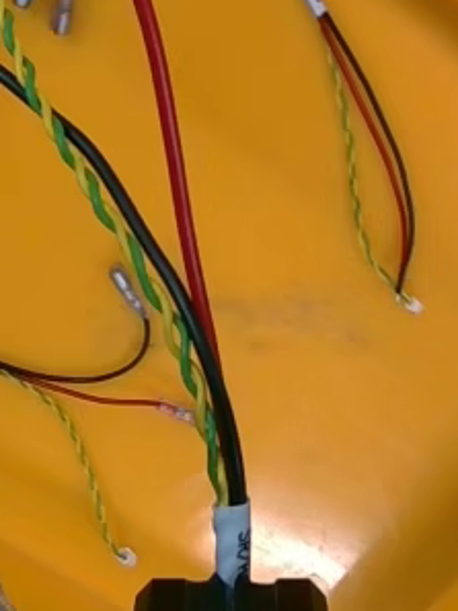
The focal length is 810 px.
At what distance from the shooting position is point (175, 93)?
25.4cm

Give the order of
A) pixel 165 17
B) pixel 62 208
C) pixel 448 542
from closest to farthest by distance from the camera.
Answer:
pixel 165 17 → pixel 62 208 → pixel 448 542

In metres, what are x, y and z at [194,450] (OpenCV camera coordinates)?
(-0.013, 0.054, 0.314)

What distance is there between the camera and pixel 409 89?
0.830 feet

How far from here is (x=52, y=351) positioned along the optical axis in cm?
29.7

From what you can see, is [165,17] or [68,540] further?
[68,540]

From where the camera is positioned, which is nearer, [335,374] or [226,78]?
[226,78]

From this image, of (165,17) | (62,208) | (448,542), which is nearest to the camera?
(165,17)

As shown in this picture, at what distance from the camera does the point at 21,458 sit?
0.317 metres

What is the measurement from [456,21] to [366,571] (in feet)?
0.713

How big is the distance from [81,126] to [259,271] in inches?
3.07

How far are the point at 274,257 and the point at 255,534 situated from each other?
0.388ft

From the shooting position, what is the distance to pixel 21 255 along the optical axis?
11.04 inches

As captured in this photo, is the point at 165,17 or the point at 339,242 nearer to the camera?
the point at 165,17

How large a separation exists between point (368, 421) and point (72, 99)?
0.518 ft

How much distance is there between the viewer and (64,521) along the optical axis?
33.0cm

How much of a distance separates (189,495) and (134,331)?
7.3cm

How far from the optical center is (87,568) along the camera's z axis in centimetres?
34.0

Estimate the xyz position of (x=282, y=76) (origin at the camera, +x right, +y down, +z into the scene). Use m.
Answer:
(0.017, -0.073, 0.252)

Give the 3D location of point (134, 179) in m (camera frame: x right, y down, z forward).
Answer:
(-0.031, -0.042, 0.267)

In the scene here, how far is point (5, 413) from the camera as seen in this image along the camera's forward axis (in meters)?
0.309

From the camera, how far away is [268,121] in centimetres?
25.8

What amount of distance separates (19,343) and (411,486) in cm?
15.8
